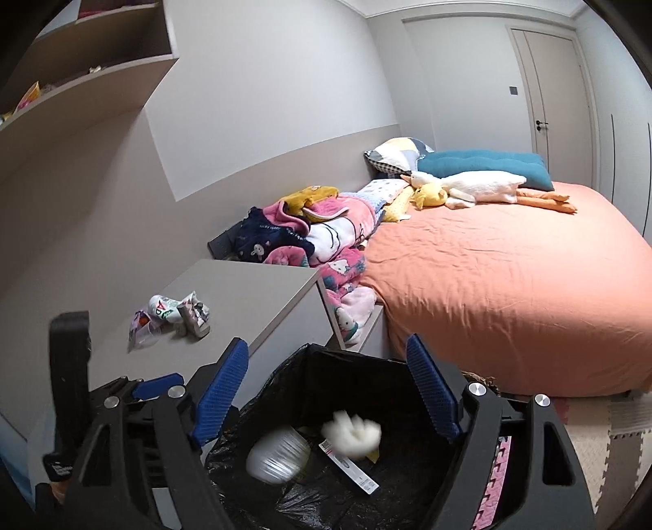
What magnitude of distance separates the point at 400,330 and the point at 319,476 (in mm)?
580

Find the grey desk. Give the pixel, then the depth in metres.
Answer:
(253, 302), 0.480 metres

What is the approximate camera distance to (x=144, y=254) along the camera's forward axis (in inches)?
24.00

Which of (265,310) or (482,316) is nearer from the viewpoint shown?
(265,310)

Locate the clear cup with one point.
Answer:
[277, 457]

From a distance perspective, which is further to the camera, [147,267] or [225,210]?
[225,210]

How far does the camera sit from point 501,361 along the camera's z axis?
663 millimetres

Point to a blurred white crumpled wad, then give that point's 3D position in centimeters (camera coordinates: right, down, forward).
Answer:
(353, 434), at (5.2, 32.7, 43.4)

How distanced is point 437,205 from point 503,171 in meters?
0.574

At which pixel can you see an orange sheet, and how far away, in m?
[509, 285], 0.687 m

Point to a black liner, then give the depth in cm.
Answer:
(285,375), 43.6 cm

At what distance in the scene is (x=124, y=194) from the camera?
1.710 ft

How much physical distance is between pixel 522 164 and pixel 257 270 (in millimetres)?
1789

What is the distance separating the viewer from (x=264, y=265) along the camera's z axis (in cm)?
60.3

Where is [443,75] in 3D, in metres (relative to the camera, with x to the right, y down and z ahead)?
(1.246, -2.135, 1.814)

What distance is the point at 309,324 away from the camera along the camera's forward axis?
1.684 feet

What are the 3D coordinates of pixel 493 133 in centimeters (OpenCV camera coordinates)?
(176.0, -149.9, 190.5)

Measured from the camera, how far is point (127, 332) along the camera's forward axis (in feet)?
1.675

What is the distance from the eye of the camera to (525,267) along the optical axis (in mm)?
718

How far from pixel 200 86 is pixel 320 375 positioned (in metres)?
1.020

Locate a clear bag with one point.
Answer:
(143,330)

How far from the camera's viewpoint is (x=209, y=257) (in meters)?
0.818
